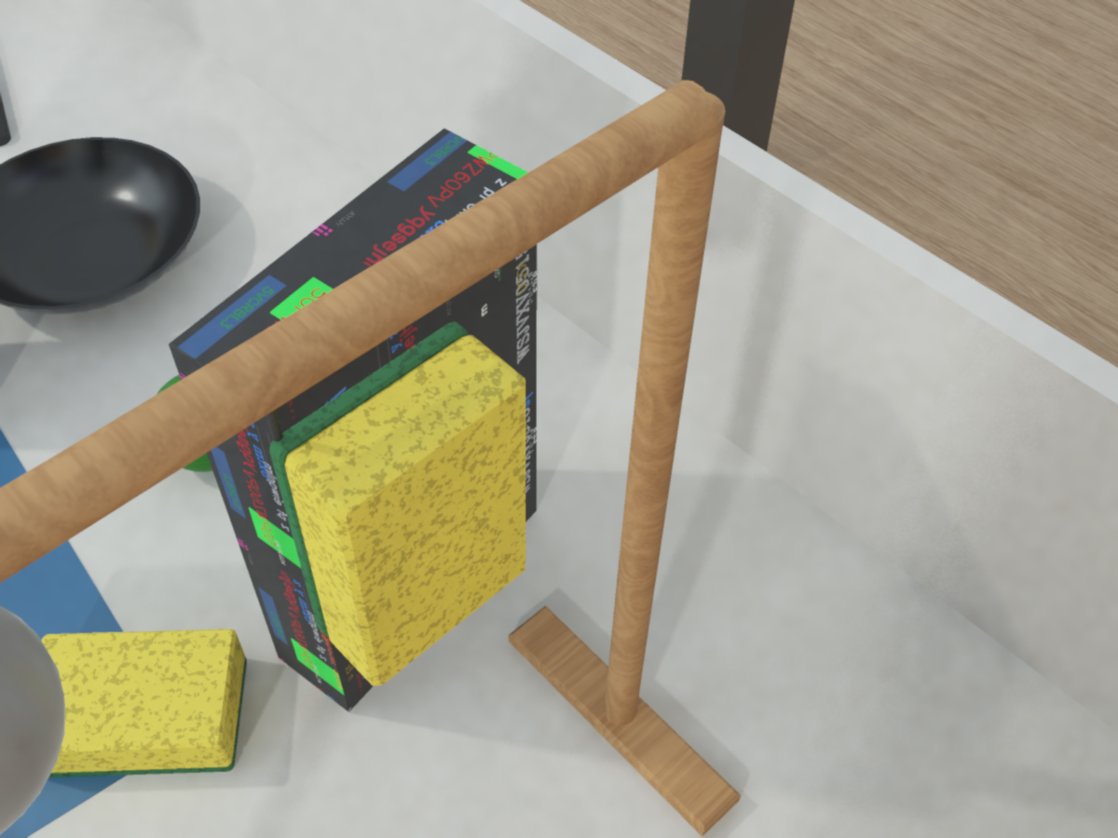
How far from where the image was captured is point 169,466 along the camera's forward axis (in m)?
0.298

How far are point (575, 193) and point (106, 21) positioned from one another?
0.931 meters

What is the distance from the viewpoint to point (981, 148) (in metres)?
2.032

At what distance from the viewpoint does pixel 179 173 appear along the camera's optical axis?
0.956 m

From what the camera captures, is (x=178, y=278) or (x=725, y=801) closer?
(x=725, y=801)

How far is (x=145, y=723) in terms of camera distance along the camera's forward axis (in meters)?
0.683

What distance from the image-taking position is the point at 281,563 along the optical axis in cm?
62.4

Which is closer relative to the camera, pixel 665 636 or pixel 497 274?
pixel 497 274

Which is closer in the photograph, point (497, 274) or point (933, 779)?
point (497, 274)

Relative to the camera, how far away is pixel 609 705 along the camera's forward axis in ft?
2.298

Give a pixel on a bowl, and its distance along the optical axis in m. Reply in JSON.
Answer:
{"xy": [90, 223], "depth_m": 0.968}

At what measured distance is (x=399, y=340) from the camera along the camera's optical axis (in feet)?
1.847

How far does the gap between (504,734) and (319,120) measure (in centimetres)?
55.2

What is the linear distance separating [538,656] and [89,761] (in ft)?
0.831

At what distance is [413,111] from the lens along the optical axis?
91.3 centimetres

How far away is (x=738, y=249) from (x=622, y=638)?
242mm

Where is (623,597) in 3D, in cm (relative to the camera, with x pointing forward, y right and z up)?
(60.3, 3.1, -8.5)

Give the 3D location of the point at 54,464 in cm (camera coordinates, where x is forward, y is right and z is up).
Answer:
(28.7, -11.5, -1.0)
